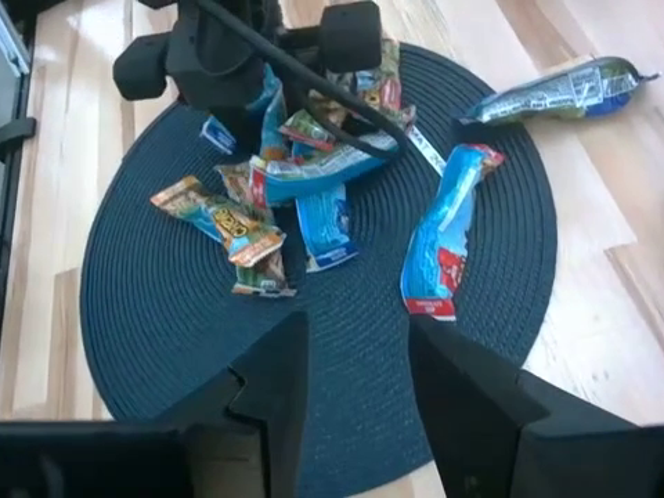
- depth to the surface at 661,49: 33 cm
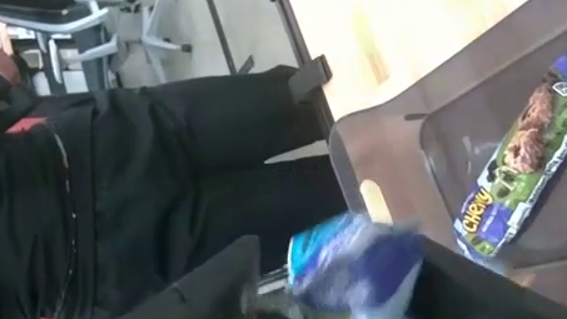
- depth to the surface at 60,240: 58 cm
